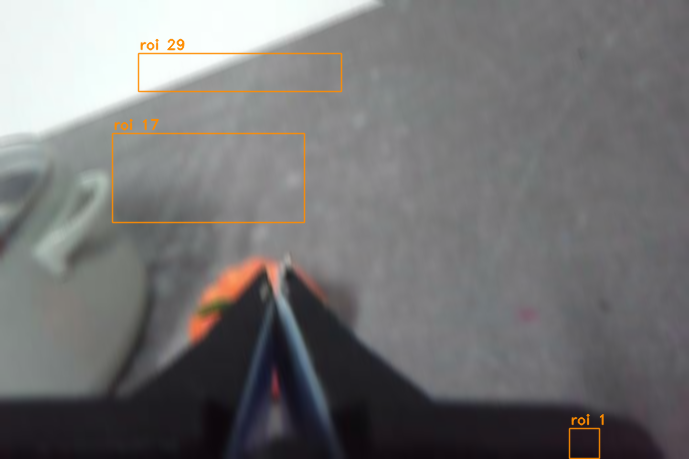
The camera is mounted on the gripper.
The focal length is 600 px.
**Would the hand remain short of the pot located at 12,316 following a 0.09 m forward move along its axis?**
Yes

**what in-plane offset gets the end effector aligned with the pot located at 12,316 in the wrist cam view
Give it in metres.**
0.146 m to the left; 0.126 m down

